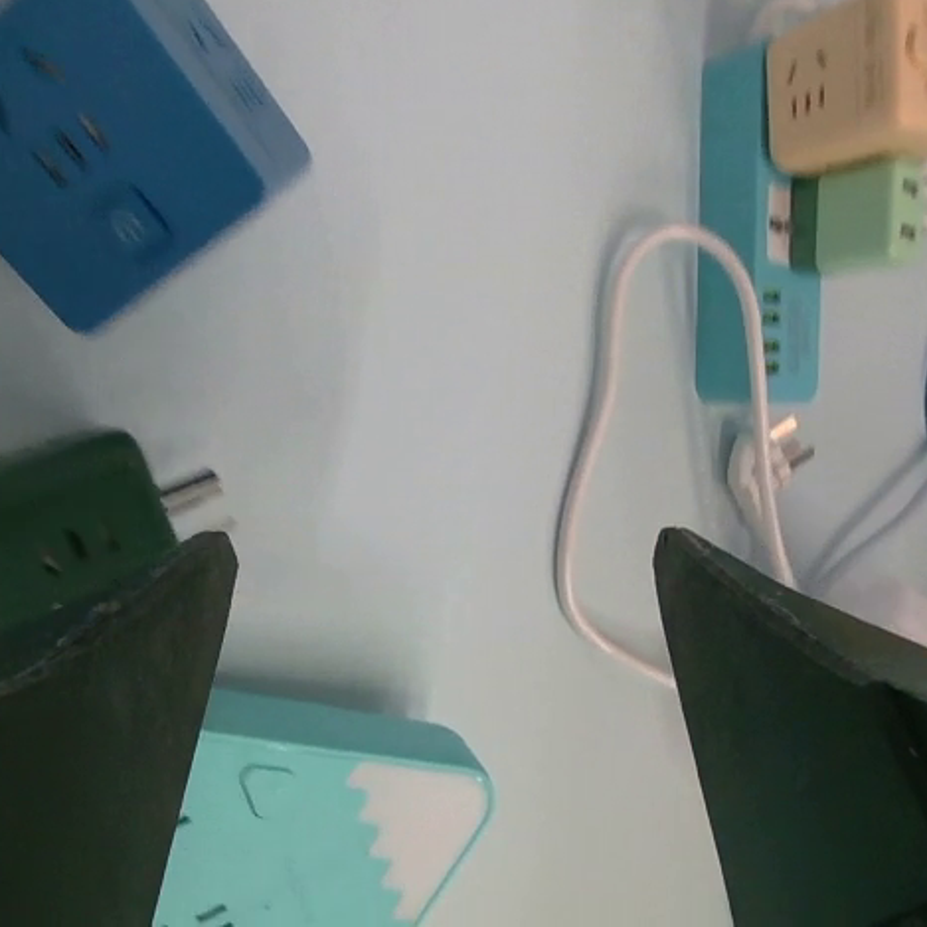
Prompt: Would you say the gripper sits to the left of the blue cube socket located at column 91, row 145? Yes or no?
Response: no

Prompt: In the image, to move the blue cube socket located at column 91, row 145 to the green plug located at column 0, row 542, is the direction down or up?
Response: down

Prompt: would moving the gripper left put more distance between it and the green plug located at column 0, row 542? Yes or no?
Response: no

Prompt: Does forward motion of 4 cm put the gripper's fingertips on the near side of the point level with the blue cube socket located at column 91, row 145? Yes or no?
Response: yes

